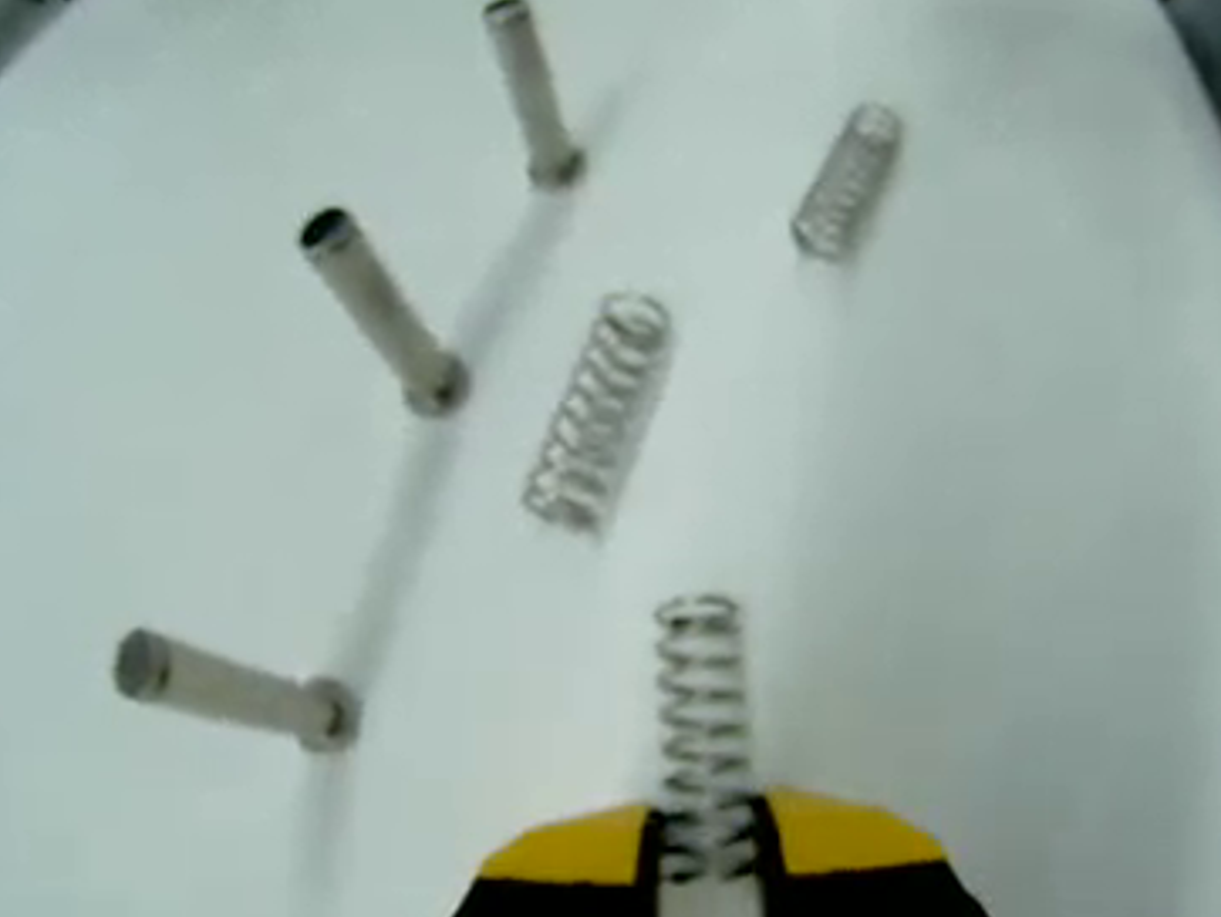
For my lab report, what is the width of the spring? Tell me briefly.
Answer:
Measured across, the spring comes to 1.7 cm.
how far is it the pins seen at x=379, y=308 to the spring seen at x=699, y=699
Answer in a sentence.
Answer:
The 3D distance between the pins and the spring comes to 9.8 cm.
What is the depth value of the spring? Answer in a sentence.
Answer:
The distance between the lens and the spring is 12.9 cm.
